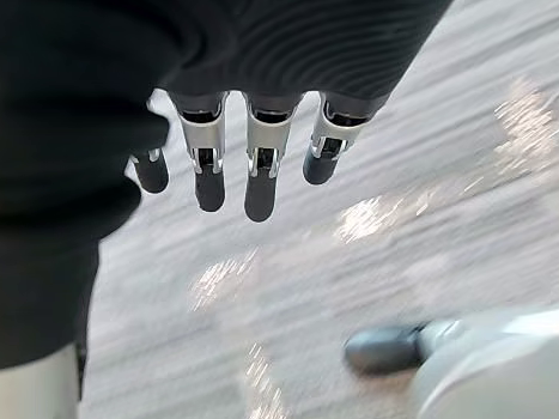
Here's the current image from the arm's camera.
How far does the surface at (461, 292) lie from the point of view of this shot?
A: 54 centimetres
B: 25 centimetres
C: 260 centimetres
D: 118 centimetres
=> A
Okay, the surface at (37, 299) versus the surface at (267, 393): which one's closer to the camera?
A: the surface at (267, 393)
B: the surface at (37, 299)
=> B
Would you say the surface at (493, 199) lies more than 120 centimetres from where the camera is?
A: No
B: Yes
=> A
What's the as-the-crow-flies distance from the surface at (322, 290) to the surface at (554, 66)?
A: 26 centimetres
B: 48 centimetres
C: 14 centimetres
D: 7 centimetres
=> B
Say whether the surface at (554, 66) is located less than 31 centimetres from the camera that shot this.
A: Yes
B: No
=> B
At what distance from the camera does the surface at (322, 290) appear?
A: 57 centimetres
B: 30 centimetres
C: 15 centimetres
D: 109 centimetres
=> A
